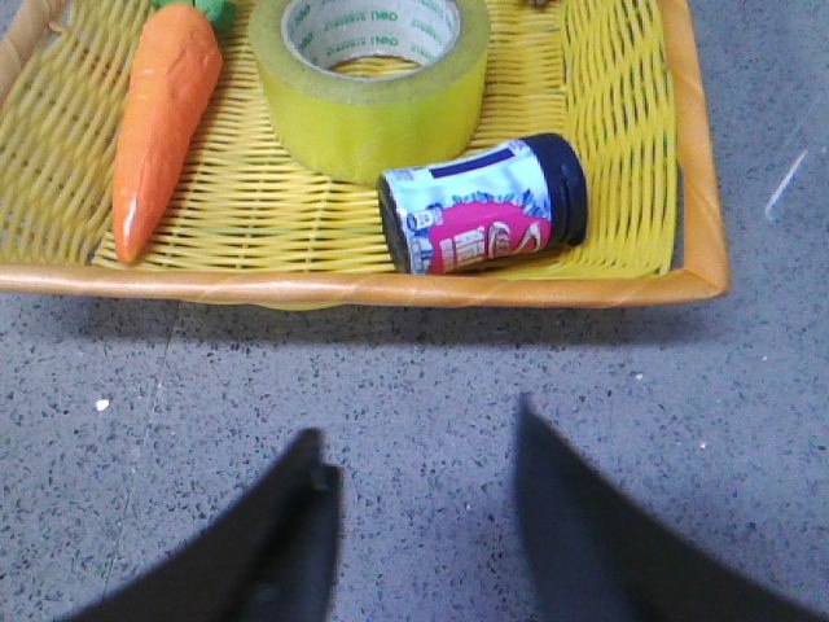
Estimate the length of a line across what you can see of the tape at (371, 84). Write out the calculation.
Real span ≈ 9.9 cm
Opposite edges: (264, 92), (482, 92)
Apparent span = 482 - 264 = 218 px
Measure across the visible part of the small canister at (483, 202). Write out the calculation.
Real span ≈ 4.3 cm
Opposite edges: (473, 156), (497, 260)
Apparent span = √((497 - 473)² + (260 - 156)²) = 107 px
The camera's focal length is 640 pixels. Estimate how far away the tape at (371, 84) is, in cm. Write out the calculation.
Distance from the camera = focal length × real span / apparent span = 640 × 9.9 / 218 = 29.1 cm
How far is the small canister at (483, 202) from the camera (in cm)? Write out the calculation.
Distance from the camera = focal length × real span / apparent span = 640 × 4.3 / 107 = 25.7 cm
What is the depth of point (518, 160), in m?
0.252
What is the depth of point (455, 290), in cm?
21.3
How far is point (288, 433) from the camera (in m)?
0.256
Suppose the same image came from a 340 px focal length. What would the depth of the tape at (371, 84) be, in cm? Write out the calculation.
Distance from the camera = focal length × real span / apparent span = 340 × 9.9 / 218 = 15.4 cm
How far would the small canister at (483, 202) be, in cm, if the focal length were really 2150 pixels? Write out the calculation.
Distance from the camera = focal length × real span / apparent span = 2150 × 4.3 / 107 = 86.4 cm
